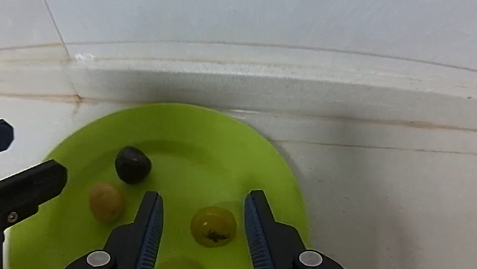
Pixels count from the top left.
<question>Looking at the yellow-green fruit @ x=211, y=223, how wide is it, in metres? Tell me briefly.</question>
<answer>In reality, the yellow-green fruit @ x=211, y=223 is 0.03 m wide.</answer>
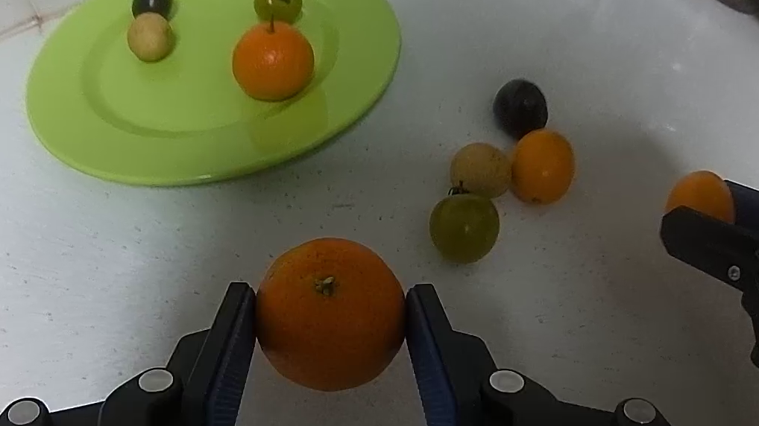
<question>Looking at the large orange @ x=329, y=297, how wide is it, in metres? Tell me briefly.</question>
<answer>In reality, the large orange @ x=329, y=297 is 0.04 m wide.</answer>
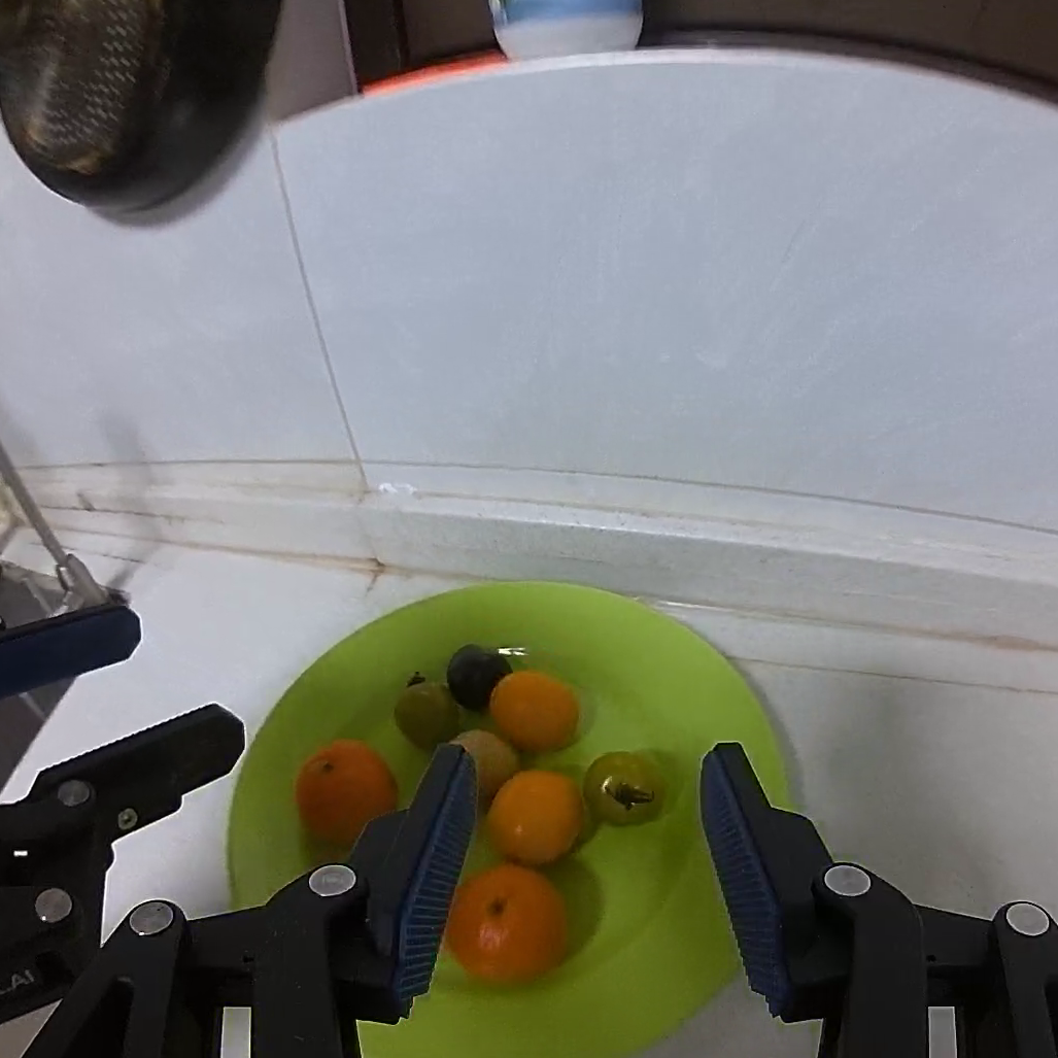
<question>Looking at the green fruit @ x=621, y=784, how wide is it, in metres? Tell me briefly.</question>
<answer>In reality, the green fruit @ x=621, y=784 is 0.03 m wide.</answer>
